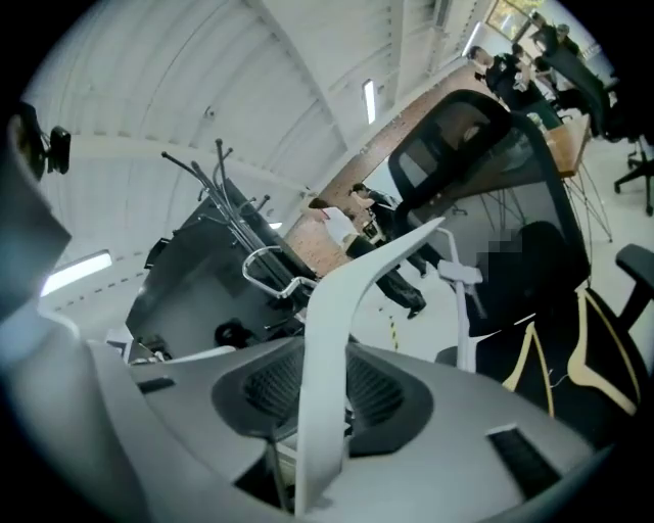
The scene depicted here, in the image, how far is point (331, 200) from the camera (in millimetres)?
3771

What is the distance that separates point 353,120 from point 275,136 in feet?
5.739

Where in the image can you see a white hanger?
(354, 291)

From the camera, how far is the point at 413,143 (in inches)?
12.72

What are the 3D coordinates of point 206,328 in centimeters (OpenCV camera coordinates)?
(-55.6, 32.2, 58.3)

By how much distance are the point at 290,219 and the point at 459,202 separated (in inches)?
164.74

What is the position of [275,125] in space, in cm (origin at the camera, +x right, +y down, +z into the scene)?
(-70.9, -190.1, 171.3)

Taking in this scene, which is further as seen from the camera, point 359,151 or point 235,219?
point 359,151

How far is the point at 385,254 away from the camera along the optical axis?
0.138 metres

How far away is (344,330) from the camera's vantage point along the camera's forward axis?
107 millimetres

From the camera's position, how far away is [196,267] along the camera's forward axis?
600 millimetres

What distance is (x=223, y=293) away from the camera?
1.989 feet

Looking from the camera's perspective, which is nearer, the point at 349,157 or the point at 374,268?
the point at 374,268

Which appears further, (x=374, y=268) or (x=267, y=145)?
(x=267, y=145)

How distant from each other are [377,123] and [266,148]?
2820mm

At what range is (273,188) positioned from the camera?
114.82 inches

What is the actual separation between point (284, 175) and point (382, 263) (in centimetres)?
333.2

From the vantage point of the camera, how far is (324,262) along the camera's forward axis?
4.179 m
